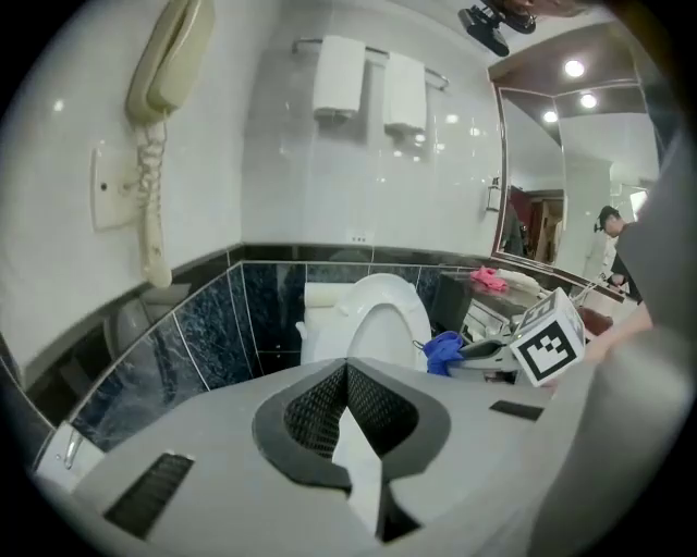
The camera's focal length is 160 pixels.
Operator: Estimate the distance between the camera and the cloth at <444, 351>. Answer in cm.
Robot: 22.1
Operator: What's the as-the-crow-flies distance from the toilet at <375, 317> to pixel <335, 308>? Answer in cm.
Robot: 11.6
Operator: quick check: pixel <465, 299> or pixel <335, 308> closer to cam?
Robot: pixel <335, 308>
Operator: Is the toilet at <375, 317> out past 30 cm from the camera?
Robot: Yes
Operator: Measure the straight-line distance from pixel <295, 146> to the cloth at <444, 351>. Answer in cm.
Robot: 64.3
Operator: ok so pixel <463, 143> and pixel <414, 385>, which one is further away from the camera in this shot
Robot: pixel <463, 143>
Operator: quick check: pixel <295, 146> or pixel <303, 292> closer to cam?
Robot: pixel <295, 146>
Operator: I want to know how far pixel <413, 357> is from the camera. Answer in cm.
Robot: 46.8
